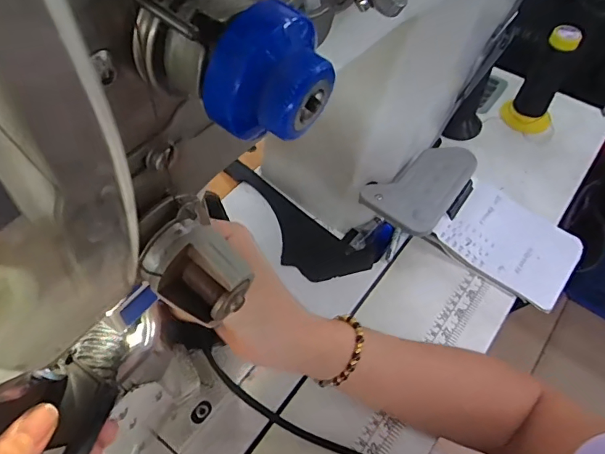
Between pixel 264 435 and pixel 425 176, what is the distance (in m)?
0.27

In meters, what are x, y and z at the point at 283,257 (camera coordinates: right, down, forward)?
(-0.019, 0.031, 0.473)

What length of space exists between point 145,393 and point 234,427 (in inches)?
5.01

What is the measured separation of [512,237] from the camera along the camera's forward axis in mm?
504

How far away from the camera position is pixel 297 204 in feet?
1.67

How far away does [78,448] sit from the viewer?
0.20 m

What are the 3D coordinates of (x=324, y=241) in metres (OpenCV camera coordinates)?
(0.023, 0.015, 0.494)

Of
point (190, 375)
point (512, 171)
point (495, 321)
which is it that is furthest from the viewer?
point (512, 171)

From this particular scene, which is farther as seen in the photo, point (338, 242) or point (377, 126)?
point (338, 242)

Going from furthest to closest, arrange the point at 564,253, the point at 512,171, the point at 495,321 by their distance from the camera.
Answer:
the point at 512,171, the point at 564,253, the point at 495,321

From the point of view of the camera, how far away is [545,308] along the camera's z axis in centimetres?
45.9

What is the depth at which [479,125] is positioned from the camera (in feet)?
2.06

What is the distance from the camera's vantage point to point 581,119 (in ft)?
2.15

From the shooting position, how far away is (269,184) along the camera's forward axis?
1.695 ft

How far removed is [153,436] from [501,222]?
0.41m

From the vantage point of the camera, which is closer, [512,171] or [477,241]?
[477,241]

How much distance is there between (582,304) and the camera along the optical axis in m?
1.69

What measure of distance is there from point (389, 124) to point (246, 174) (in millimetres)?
202

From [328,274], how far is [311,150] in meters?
0.13

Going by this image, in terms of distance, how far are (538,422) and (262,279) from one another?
10.01 inches

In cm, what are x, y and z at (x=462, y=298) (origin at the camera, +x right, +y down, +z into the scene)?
(16.4, 7.3, 47.1)

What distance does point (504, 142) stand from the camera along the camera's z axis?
1.990 feet

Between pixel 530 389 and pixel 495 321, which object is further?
pixel 495 321
